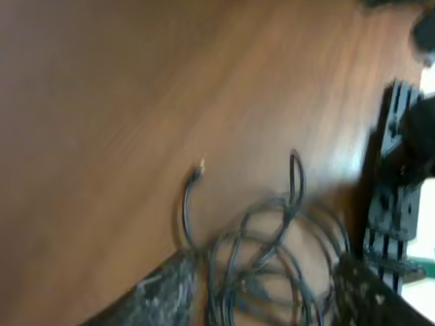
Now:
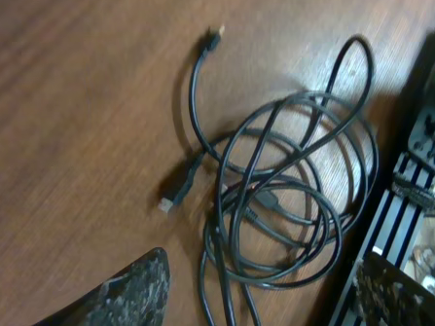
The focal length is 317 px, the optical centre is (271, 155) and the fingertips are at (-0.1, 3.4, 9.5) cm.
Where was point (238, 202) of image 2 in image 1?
[228, 294]
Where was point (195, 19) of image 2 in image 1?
[184, 161]
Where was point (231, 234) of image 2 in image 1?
[223, 321]
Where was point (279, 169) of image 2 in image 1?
[261, 263]
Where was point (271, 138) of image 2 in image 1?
[251, 238]
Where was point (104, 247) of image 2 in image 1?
out of view
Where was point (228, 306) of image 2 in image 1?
out of view
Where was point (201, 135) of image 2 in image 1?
[194, 245]
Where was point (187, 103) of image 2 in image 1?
[181, 223]
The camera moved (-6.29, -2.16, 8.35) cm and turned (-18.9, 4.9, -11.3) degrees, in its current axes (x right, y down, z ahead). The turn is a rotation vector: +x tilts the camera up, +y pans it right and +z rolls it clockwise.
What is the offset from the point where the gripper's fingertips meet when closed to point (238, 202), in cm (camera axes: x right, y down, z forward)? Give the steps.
In image 1: (228, 294)
Lens distortion: small
Corrected for the turn = (228, 294) rotated by (18.9, -4.9, 11.3) degrees = (189, 171)
Shift in x = 189 - 238 = -49 px
Pixels from centre = 189 - 271 = -82 px
Depth = (focal length * move right - pixels from centre * move ahead) / shift = (317 * (-6.29) - (-82) * 8.35) / (-49) = (-1993.93 - (-684.7)) / (-49) = -1309.23 / (-49) = 26.7 cm
Right of the camera = (x - centre x) * depth / focal length = (238 - 271) * 26.7 / 317 = -2.8 cm
Down from the camera = (y - centre y) * depth / focal length = (202 - 155) * 26.7 / 317 = 4.0 cm
From the fingertips = (right, down, depth) - fingertips = (-2.8, 4.0, 26.7) - (-0.1, 3.4, 9.5) = (-2.7, 0.6, 17.2) cm
Between the fingers? no
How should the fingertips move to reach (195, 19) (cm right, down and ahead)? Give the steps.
In image 1: (184, 161)
Lens distortion: small
Corrected for the turn = (184, 161) rotated by (18.9, -4.9, 11.3) degrees = (159, 30)
Shift in x = 159 - 195 = -36 px
Pixels from centre = 159 - 271 = -112 px
Depth = (focal length * move right - pixels from centre * move ahead) / shift = (317 * (-6.29) - (-112) * 8.35) / (-36) = (-1993.93 - (-935.2)) / (-36) = -1058.73 / (-36) = 29.4 cm
Right of the camera = (x - centre x) * depth / focal length = (195 - 271) * 29.4 / 317 = -7.0 cm
Down from the camera = (y - centre y) * depth / focal length = (19 - 155) * 29.4 / 317 = -12.6 cm
From the fingertips = (right, down, depth) - fingertips = (-7.0, -12.6, 29.4) - (-0.1, 3.4, 9.5) = (-6.9, -16.0, 19.9) cm
Between the fingers? no
